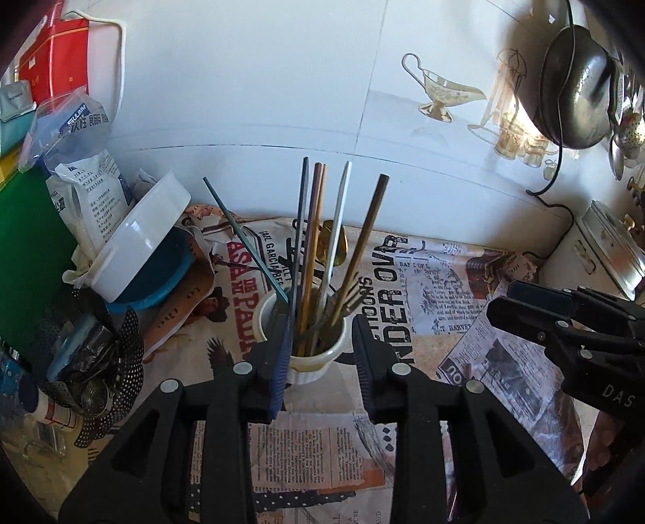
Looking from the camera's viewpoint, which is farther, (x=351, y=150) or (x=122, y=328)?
(x=351, y=150)

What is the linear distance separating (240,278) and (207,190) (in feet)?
0.49

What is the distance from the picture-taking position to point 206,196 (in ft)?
1.16

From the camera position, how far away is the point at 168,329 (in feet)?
0.83

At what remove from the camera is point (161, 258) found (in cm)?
27.5

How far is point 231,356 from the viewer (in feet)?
0.91

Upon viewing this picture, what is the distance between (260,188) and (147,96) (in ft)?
0.76

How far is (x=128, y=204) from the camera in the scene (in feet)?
0.80

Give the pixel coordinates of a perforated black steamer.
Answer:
[105,387]

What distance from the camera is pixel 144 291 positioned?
25.0 centimetres

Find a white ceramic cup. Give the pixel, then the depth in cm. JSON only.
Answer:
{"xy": [311, 363], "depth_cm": 19.9}

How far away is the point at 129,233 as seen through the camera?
0.18 meters

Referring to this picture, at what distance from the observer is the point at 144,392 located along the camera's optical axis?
0.701ft

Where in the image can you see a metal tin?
[609,246]

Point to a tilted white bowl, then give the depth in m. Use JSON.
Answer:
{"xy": [141, 246], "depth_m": 0.197}

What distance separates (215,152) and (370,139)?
21.4 cm

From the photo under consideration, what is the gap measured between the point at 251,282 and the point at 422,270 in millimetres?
295

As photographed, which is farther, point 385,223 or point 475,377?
point 385,223

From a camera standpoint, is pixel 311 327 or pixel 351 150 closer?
pixel 311 327

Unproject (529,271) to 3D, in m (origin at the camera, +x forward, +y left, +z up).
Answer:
(0.399, -0.447, -0.026)

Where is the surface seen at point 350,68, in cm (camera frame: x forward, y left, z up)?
(22.8, -3.3, 22.6)
